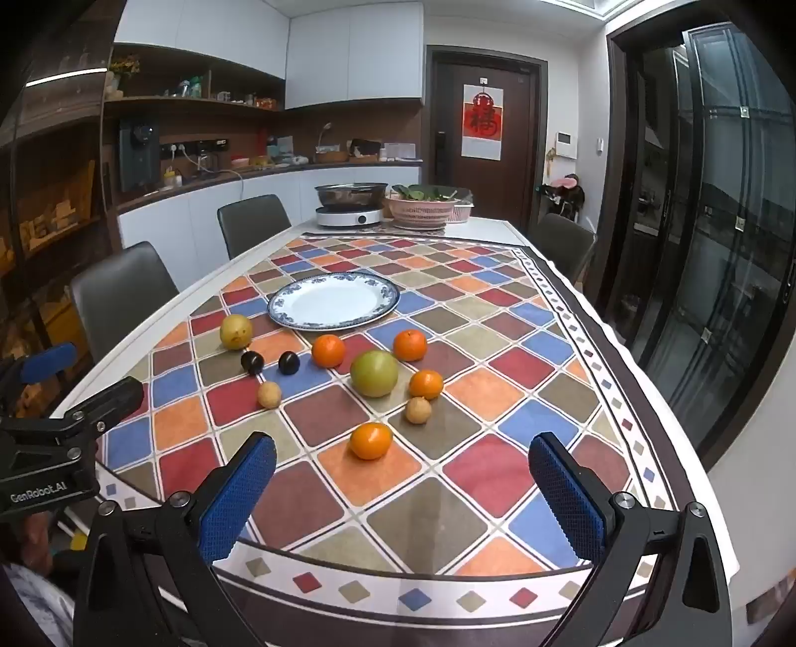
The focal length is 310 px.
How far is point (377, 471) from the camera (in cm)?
23.9
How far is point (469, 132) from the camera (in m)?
2.033
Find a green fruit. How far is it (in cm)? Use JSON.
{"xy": [374, 372], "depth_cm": 29.1}
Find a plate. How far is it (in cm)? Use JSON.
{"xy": [341, 299], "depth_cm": 50.3}
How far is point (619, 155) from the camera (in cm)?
129.2
